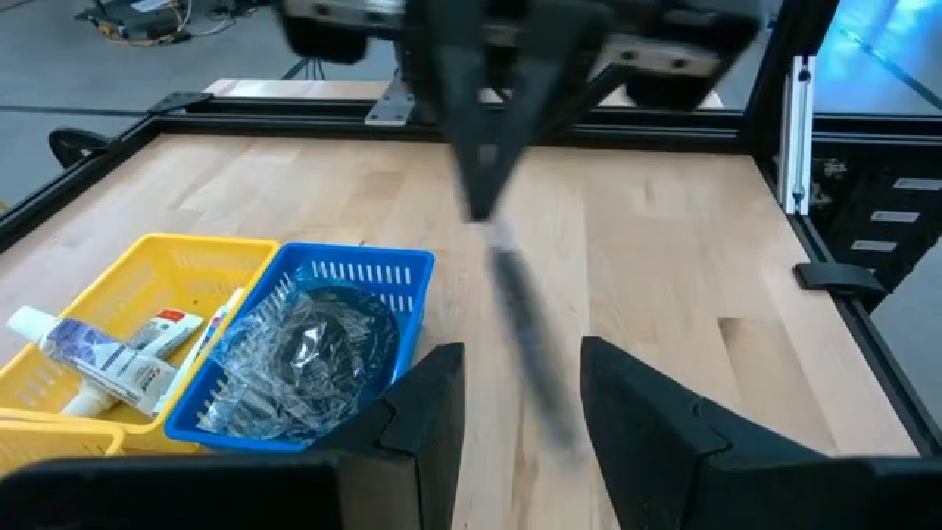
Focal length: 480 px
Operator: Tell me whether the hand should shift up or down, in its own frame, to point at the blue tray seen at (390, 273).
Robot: You'd move down.
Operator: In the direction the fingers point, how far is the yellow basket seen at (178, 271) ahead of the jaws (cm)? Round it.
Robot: That'd be 25 cm.
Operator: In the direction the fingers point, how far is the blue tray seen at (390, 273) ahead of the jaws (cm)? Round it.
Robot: That'd be 22 cm.
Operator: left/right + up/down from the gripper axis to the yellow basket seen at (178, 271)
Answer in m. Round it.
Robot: It's 0.24 m left and 0.07 m down.
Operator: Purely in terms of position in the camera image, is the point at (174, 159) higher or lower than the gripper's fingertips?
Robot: The point at (174, 159) is higher in the camera image.
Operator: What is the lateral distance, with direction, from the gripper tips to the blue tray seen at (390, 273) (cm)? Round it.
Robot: 7 cm left, roughly.
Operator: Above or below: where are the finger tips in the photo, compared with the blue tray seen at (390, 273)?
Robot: In the photo, the finger tips are below the blue tray seen at (390, 273).
